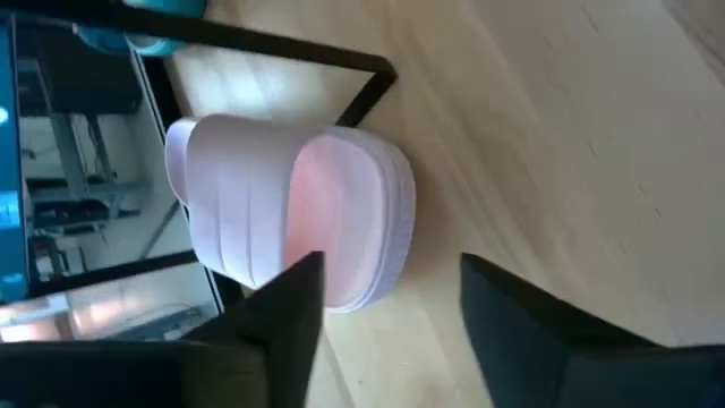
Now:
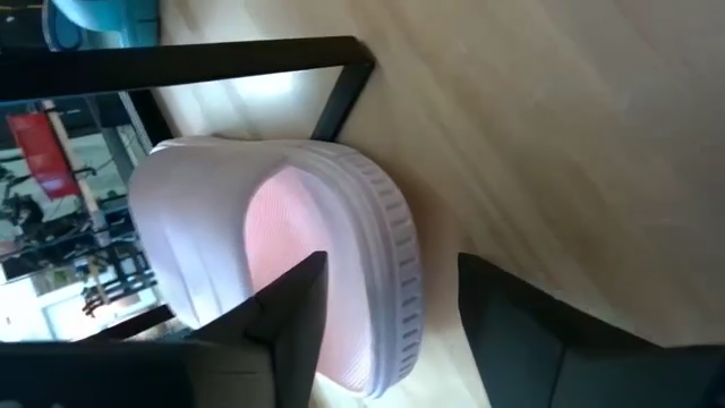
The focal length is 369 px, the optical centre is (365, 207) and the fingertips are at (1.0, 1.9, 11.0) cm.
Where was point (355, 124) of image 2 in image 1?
[373, 118]
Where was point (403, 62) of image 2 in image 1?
[415, 79]
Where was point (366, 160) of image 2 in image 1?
[386, 141]
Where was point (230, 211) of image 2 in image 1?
[281, 163]
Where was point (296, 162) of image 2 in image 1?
[333, 133]
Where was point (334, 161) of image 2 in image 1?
[364, 135]
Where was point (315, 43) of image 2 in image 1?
[355, 54]
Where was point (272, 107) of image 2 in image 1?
[296, 105]
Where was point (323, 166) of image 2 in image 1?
[356, 137]
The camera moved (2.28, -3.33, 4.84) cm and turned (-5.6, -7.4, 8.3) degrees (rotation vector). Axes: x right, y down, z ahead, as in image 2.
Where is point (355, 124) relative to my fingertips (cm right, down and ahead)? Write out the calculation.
Same point in image 1: (373, 118)
Lens distortion: small
Corrected for the turn = (373, 118) rotated by (5.6, 7.4, -8.3) degrees = (406, 74)
Parallax in x = 406 - 355 = 51 px
Pixels from centre = 406 - 365 = 41 px
Depth = (focal length * move right - pixels from centre * move ahead) / parallax = (369 * 2.28 - 41 * 4.84) / 51 = (841.32 - 198.44) / 51 = 642.88 / 51 = 12.6 cm
Right of the camera = (x - centre x) * depth / focal length = (355 - 365) * 12.6 / 369 = -0.3 cm
Down from the camera = (y - centre y) * depth / focal length = (124 - 207) * 12.6 / 369 = -2.8 cm
Offset = (right, down, depth) - fingertips = (-0.3, -2.8, 12.6) - (1.0, 1.9, 11.0) = (-1.3, -4.7, 1.6) cm
Between the fingers? no
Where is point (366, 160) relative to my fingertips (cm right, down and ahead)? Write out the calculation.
Same point in image 1: (386, 141)
Lens distortion: small
Corrected for the turn = (386, 141) rotated by (5.6, 7.4, -8.3) degrees = (422, 96)
Parallax in y = 96 - 160 = -64 px
Pixels from centre = 96 - 207 = -111 px
Depth = (focal length * move down - pixels from centre * move ahead) / parallax = (369 * (-3.33) - (-111) * 4.84) / (-64) = (-1228.77 - (-537.24)) / (-64) = -691.53 / (-64) = 10.8 cm
Right of the camera = (x - centre x) * depth / focal length = (366 - 365) * 10.8 / 369 = 0.0 cm
Down from the camera = (y - centre y) * depth / focal length = (160 - 207) * 10.8 / 369 = -1.4 cm
Offset = (right, down, depth) - fingertips = (0.0, -1.4, 10.8) - (1.0, 1.9, 11.0) = (-1.0, -3.3, -0.2) cm
Between the fingers? no
